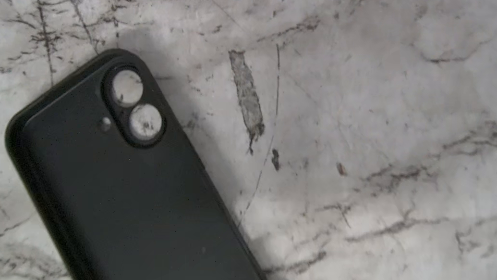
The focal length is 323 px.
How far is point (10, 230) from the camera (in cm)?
15.5
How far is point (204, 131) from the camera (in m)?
0.154
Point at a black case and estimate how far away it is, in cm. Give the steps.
Location: (140, 220)
Opposite edges: (72, 278), (219, 196)
Apparent span = √((219 − 72)² + (278 − 196)²) = 168 px
Real span ≈ 7.7 cm
Distance from the camera = focal length × real span ÷ apparent span = 323 × 7.7 ÷ 168 = 14.8 cm
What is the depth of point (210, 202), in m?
0.151
